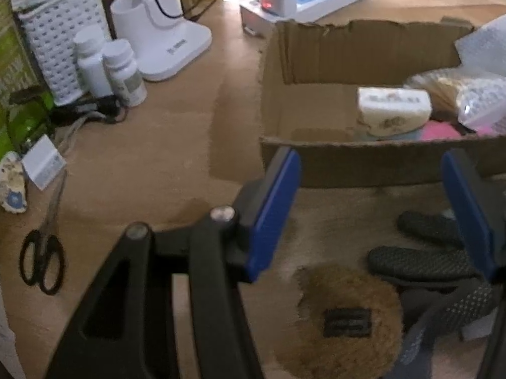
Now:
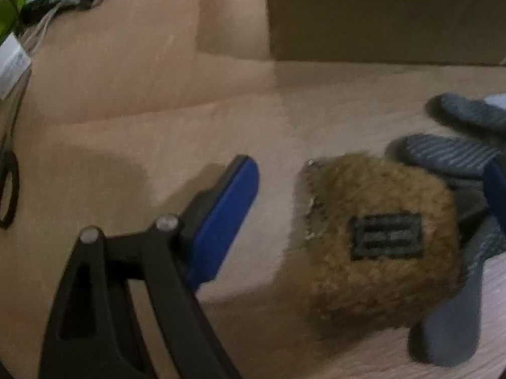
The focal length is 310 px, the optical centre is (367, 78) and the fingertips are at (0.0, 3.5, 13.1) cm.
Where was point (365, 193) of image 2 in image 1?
[334, 294]
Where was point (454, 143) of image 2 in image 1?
[411, 252]
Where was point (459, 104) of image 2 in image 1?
[418, 220]
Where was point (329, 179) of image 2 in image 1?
[311, 282]
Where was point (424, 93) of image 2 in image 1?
[391, 211]
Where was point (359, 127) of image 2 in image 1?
[339, 240]
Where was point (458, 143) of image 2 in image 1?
[415, 252]
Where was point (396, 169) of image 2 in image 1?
[358, 277]
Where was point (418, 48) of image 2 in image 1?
[384, 178]
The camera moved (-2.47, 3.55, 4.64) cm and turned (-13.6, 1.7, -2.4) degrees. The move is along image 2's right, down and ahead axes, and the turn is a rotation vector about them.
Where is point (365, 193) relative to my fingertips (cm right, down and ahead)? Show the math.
Match in image 1: (334, 294)
Lens distortion: too large to triangulate
Depth by eye ≈ 10.5 cm
Right of the camera ≈ -0.1 cm
Down from the camera ≈ 4.1 cm
From the fingertips = (right, down, depth) − fingertips = (-0.1, 4.1, 10.5) − (0.0, 3.5, 13.1) = (-0.1, 0.6, -2.6) cm
Is that point where the fingertips would close? maybe
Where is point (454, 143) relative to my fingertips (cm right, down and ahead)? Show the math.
Match in image 1: (411, 252)
Lens distortion: large, but it mostly cancels out here
Corrected for the turn = (411, 252) rotated by (13.6, -1.7, 2.4) degrees = (393, 166)
Disparity in x = 393 − 454 = -61 px
Pixels from centre = 393 − 367 = 26 px
Depth = (focal length × move right − pixels from centre × move ahead) ÷ disparity = (310 × (-2.47) − 26 × 4.64) ÷ (-61) = (-765.7 − 120.64) ÷ (-61) = -886.34 ÷ (-61) = 14.5 cm
Right of the camera ≈ 4.3 cm
Down from the camera ≈ 3.2 cm
From the fingertips = (right, down, depth) − fingertips = (4.3, 3.2, 14.5) − (0.0, 3.5, 13.1) = (4.3, -0.3, 1.4) cm
Is that point where the fingertips would close? maybe
